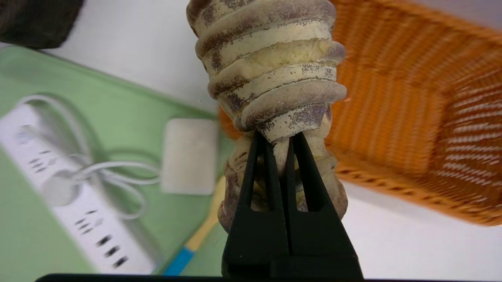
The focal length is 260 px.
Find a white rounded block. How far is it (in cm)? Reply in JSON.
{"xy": [190, 157], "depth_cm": 28.4}
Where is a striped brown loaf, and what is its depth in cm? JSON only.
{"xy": [270, 75], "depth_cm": 9.4}
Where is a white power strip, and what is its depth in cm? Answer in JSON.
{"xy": [51, 172], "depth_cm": 27.1}
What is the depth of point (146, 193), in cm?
30.3
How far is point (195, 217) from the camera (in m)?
0.301
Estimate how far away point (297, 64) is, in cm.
9.5
